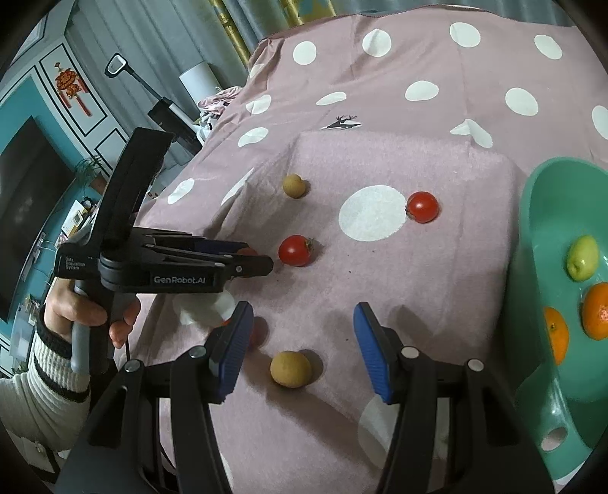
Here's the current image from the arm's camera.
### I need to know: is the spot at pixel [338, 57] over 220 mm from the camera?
yes

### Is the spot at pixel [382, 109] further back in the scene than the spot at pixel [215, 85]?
no

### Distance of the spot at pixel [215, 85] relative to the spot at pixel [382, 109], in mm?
1020 mm

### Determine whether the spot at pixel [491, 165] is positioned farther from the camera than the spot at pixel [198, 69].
no

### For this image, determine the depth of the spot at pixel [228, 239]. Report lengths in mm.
260 mm

